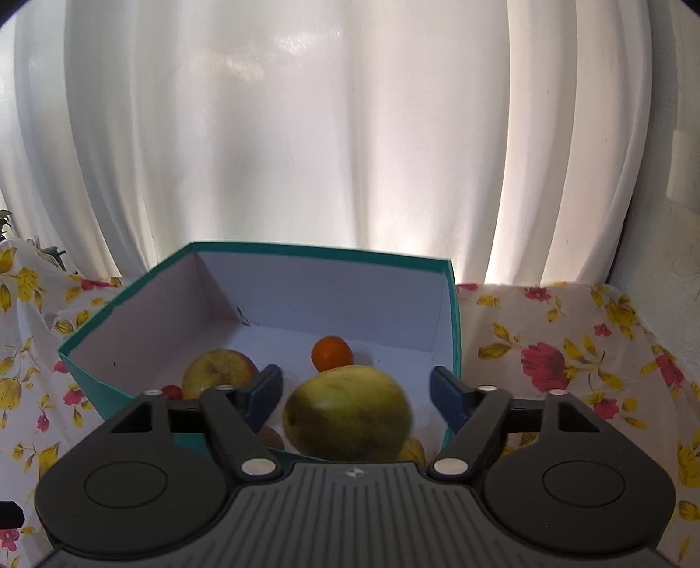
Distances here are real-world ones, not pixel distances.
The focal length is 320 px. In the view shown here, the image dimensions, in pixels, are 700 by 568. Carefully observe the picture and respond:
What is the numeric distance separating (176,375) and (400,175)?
342 millimetres

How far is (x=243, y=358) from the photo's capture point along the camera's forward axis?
0.840ft

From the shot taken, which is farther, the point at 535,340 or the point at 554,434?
the point at 535,340

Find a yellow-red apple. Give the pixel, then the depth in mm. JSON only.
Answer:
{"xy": [219, 369], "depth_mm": 240}

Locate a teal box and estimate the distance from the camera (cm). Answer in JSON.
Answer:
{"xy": [455, 332], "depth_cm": 20.1}

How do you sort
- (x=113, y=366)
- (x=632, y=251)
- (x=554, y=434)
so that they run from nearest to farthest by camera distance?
(x=554, y=434) < (x=113, y=366) < (x=632, y=251)

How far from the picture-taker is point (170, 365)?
0.316m

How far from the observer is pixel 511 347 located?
33.5 cm

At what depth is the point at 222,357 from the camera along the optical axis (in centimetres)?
25.1

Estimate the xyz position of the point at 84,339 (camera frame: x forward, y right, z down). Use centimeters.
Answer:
(20.3, -22.7, 3.8)

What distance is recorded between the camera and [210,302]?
379 mm

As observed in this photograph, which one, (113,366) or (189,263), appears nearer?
(113,366)

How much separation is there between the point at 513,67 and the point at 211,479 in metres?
0.413

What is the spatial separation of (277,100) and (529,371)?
1.347 feet

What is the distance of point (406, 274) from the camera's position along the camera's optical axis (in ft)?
0.966

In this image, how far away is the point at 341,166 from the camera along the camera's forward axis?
1.207ft

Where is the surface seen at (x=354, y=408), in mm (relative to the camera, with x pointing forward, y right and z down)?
(112, 0, 41)

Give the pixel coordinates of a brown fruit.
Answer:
(271, 437)

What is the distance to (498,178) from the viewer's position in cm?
35.1

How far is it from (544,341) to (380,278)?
21.7cm

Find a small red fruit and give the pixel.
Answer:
(172,391)

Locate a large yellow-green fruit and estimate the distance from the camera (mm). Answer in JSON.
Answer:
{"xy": [348, 413], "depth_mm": 112}
